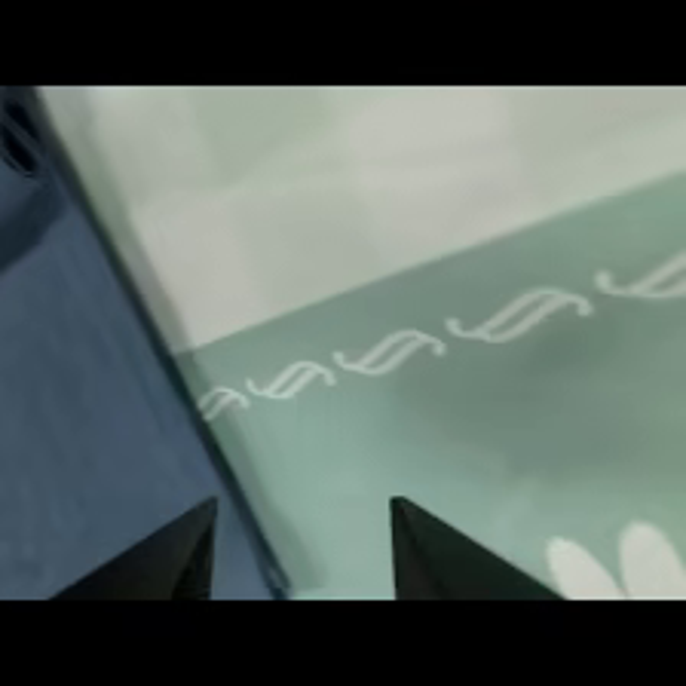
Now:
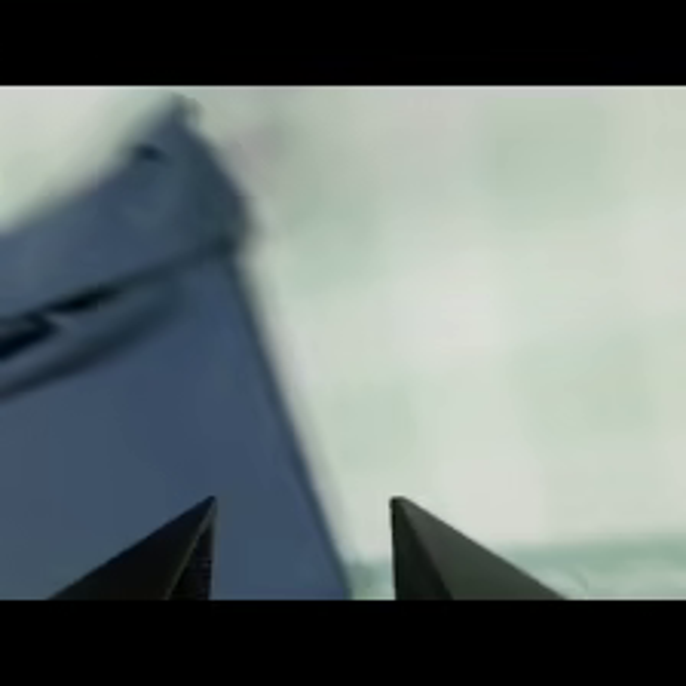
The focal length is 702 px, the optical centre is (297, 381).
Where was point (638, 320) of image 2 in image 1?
out of view
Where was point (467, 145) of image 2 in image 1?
out of view
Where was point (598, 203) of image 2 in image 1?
out of view
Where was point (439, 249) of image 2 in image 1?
out of view
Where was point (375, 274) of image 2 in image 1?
out of view
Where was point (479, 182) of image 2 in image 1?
out of view
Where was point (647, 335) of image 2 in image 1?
out of view
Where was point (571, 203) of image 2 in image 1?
out of view
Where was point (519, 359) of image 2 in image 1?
out of view
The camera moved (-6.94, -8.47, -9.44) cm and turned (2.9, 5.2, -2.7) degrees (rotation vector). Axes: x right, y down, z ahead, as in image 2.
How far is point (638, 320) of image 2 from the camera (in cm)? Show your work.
In image 1: out of view, so can't triangulate
Depth ≈ 23.1 cm
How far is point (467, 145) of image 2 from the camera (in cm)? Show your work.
In image 1: out of view, so can't triangulate
Depth ≈ 24.5 cm
